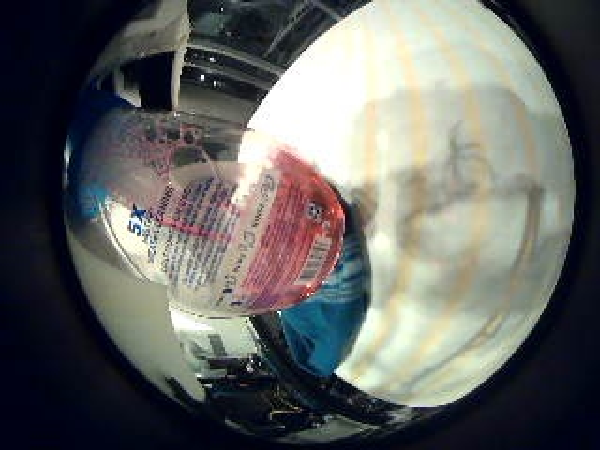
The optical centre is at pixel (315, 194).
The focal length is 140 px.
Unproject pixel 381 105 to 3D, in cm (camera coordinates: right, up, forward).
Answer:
(8.7, 11.4, 17.5)

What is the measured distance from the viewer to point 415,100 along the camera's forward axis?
13.6 centimetres

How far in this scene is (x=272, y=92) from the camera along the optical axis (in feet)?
2.27

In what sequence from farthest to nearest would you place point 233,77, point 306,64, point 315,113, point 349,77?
point 233,77 → point 306,64 → point 315,113 → point 349,77

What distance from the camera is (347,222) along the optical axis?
0.17 meters

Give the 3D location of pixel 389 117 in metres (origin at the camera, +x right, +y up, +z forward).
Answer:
(0.091, 0.092, 0.165)

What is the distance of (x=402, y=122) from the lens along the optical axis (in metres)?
0.15

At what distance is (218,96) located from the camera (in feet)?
5.98

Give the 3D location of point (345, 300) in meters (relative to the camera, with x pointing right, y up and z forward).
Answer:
(0.026, -0.121, 0.120)

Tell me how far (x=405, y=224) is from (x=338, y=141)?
0.16 m

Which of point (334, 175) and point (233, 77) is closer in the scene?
point (334, 175)

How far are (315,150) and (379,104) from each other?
145 millimetres

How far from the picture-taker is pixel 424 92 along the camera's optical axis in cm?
12.6

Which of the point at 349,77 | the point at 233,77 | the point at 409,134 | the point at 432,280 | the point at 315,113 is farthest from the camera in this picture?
the point at 233,77

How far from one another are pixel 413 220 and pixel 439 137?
92mm

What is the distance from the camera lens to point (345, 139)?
0.22 meters

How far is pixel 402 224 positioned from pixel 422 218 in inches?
0.91

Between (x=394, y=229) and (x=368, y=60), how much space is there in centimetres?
29.1

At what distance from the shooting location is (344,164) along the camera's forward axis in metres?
0.21

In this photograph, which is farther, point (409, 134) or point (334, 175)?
point (334, 175)

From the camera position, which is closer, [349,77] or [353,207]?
[353,207]

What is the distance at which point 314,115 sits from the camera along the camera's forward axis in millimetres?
302

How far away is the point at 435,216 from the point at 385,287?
99 millimetres
